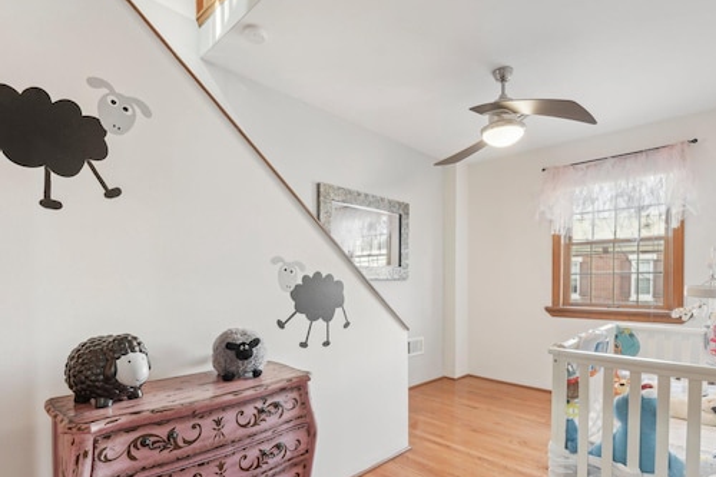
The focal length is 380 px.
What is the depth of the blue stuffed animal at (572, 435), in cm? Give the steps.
Endpoints: (572, 418), (571, 453)
True span ≈ 14.5 cm
Apparent span = √((572 − 571)² + (453 − 418)²) = 35 px
Depth = focal length × true span ÷ apparent span = 380 × 14.5 ÷ 35 = 157.4 cm
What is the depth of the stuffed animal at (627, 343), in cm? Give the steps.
Endpoints: (626, 327), (626, 355)
True span ≈ 18.5 cm
Apparent span = 355 − 327 = 28 px
Depth = focal length × true span ÷ apparent span = 380 × 18.5 ÷ 28 = 251.1 cm
